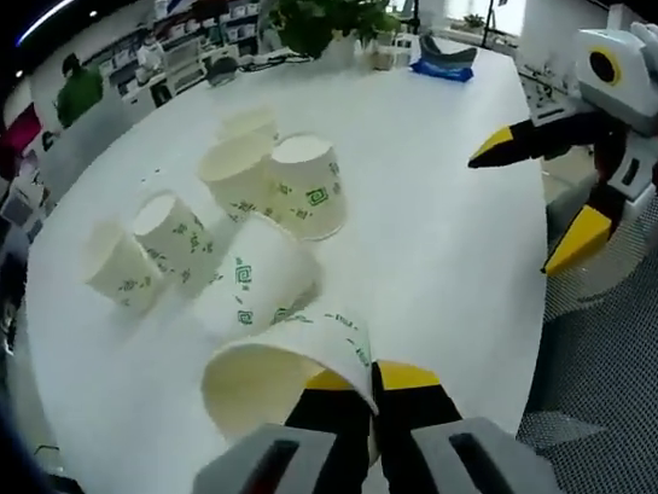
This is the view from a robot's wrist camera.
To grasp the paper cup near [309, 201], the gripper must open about 2.2 inches.
